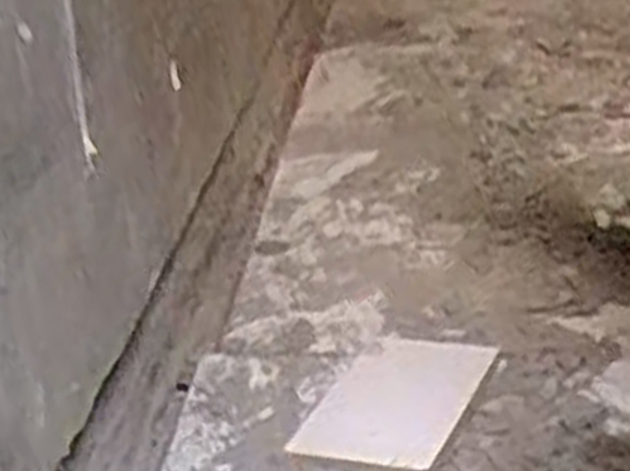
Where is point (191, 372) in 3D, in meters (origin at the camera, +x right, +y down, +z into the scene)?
(-0.079, 0.088, 0.745)

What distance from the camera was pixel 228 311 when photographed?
812 millimetres

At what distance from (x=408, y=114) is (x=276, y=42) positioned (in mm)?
206

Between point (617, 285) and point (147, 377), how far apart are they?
1.125 ft

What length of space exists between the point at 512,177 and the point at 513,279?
6.99 inches

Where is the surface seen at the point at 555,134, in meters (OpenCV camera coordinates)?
(0.225, -0.094, 1.104)

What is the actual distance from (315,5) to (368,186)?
1.625 ft

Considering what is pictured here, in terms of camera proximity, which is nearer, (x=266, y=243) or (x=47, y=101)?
(x=47, y=101)

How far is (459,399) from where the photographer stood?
67.9cm

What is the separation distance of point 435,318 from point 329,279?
0.10m

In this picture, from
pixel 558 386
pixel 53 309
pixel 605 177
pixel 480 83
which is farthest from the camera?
pixel 480 83

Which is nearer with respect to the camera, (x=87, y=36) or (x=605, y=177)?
(x=87, y=36)

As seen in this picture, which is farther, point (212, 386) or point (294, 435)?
point (212, 386)

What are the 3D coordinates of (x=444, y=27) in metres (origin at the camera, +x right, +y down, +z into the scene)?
(0.157, -0.250, 1.440)

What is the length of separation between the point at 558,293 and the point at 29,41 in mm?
473

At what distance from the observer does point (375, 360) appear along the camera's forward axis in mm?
727

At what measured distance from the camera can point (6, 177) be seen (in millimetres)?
431

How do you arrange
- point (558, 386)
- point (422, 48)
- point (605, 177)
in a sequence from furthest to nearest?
point (422, 48) > point (605, 177) > point (558, 386)

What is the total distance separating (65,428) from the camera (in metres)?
0.49

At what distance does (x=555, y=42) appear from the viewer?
1406mm

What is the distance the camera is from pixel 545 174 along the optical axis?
1016 mm

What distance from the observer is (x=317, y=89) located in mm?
1268

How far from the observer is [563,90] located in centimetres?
122.9
